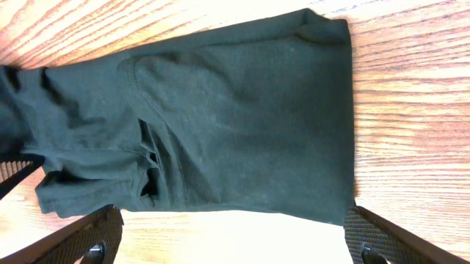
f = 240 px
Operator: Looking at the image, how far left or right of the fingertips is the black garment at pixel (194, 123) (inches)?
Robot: For the fingers to line up with the black garment at pixel (194, 123), the hand should shift 1.4 in to the left.
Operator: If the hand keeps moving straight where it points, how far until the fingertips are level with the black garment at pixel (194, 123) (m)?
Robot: The black garment at pixel (194, 123) lies ahead of the gripper tips, along the gripper axis, by 0.135 m.
